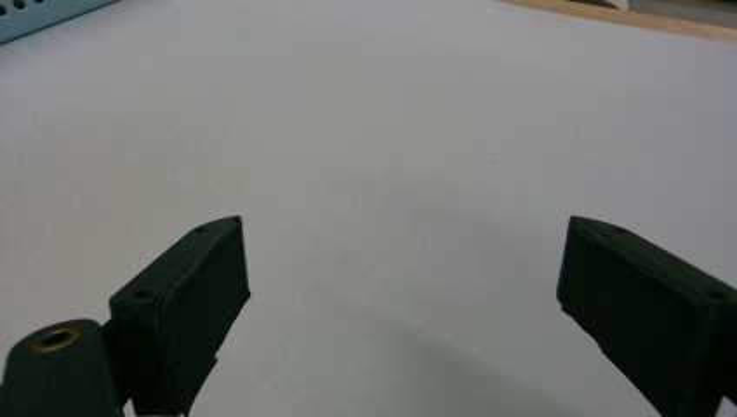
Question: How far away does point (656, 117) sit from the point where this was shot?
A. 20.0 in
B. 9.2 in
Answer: B. 9.2 in

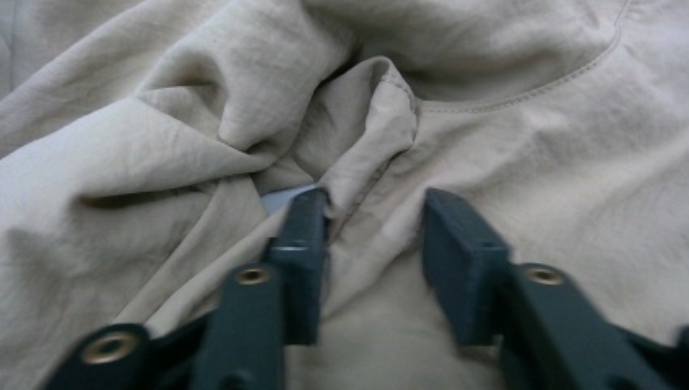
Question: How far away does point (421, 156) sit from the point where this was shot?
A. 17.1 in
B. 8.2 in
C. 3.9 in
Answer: C. 3.9 in

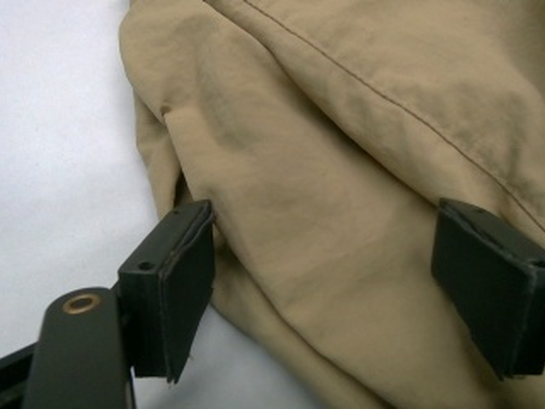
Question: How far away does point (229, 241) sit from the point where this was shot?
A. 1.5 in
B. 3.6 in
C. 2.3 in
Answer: B. 3.6 in

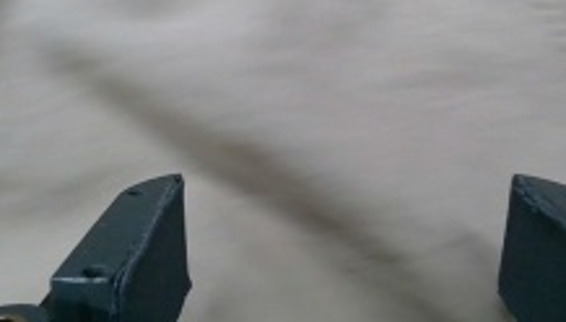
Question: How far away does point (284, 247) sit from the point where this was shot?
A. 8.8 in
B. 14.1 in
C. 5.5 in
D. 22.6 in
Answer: C. 5.5 in

